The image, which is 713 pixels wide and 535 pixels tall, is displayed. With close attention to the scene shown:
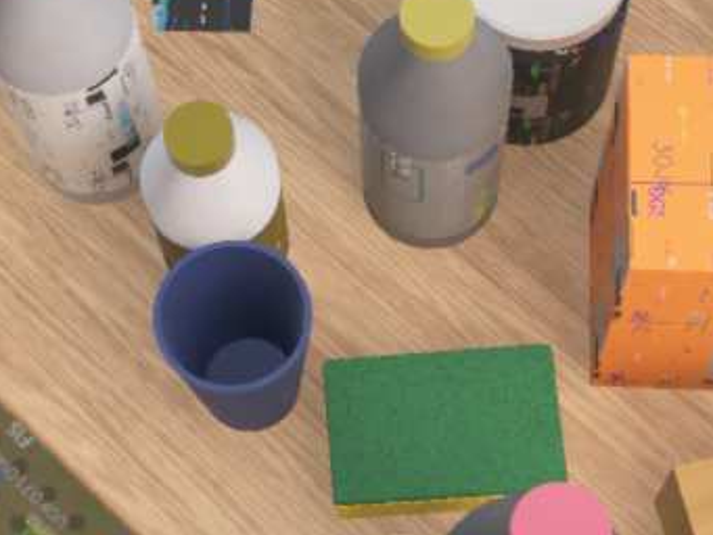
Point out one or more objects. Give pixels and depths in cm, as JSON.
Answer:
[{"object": "box", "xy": [691, 220], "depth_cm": 75.6}]

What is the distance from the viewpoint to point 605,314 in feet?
2.760

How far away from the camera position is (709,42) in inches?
37.99

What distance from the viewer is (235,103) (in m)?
0.960

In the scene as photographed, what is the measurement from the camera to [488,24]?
2.712 feet

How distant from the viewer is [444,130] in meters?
0.805
